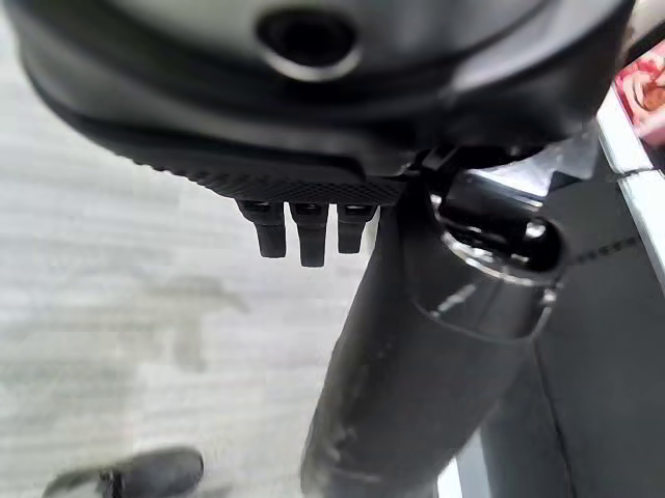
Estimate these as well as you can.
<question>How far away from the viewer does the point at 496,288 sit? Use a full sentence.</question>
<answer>In this image, the depth of the point at 496,288 is roughly 0.066 m.</answer>
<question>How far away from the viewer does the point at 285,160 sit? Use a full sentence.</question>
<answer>In this image, the depth of the point at 285,160 is roughly 0.065 m.</answer>
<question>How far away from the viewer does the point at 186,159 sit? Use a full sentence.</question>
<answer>In this image, the depth of the point at 186,159 is roughly 0.066 m.</answer>
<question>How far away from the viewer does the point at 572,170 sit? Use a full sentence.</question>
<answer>In this image, the depth of the point at 572,170 is roughly 0.078 m.</answer>
